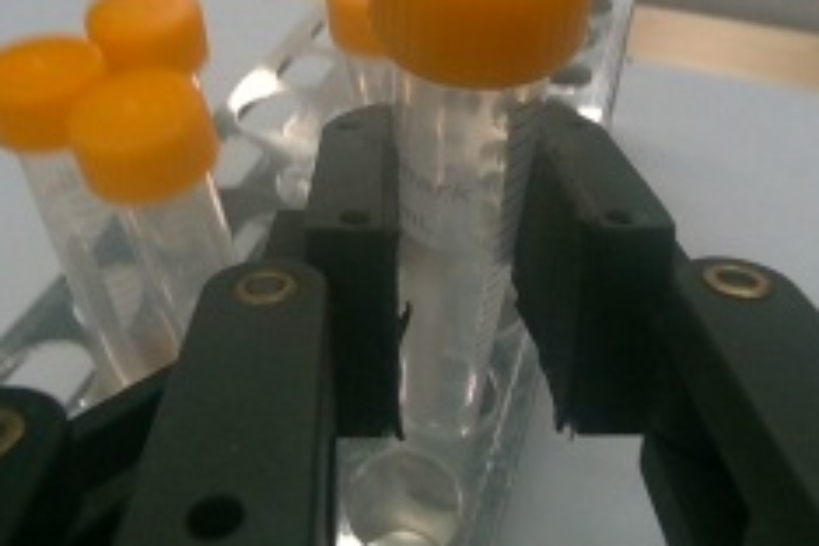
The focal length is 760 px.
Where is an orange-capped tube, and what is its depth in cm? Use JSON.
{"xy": [148, 26], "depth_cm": 13.6}
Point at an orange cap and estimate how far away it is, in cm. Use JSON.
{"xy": [33, 78], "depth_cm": 12.1}
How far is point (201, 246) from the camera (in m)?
0.113
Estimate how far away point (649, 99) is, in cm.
35.3
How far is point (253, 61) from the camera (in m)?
0.368
